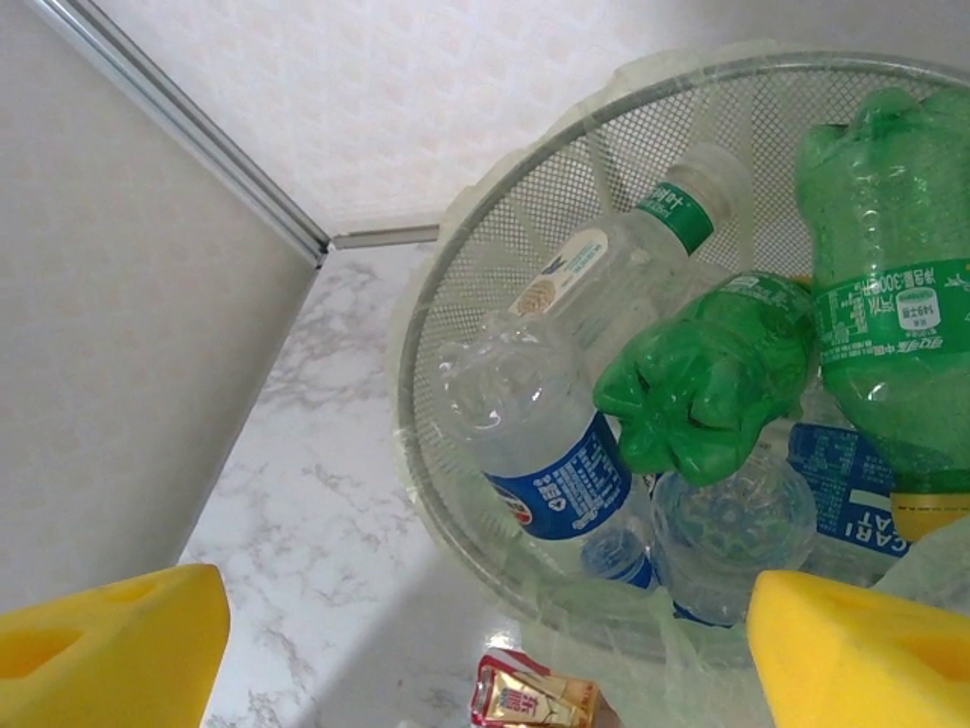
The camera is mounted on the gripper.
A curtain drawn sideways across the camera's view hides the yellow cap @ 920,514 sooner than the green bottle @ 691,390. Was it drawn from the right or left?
Right.

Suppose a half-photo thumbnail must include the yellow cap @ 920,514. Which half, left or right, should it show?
Right.

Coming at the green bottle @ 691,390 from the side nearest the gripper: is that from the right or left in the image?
Left.

